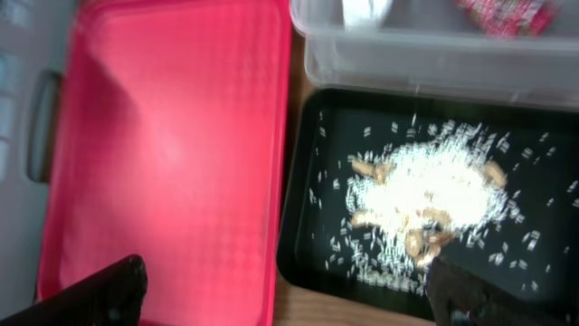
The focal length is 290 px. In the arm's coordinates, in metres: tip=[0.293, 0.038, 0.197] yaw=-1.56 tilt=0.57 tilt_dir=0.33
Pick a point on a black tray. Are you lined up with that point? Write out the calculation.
Black tray: at (345, 111)
Where the gripper would land: (327, 218)
Gap right in the picture ≈ 0.018 m
Gap up in the picture ≈ 0.109 m
Picture right, in the arm's axes = (cos(yaw), sin(yaw)) = (cos(-1.56), sin(-1.56)) = (0.011, -1.000)
Picture up, in the arm's axes = (-sin(yaw), cos(yaw)) = (1.000, 0.011)
Move = gap right · picture right + gap up · picture up = 0.018 · (0.011, -1.000) + 0.109 · (1.000, 0.011) = (0.109, -0.017) m
Goal = tip + move = (0.293, 0.038) + (0.109, -0.017) = (0.402, 0.021) m
Length of the move = √(0.109² + (-0.017)²) = 0.110 m
Lined up (within 0.02 m)? 0.110 ≥ 0.02, so no
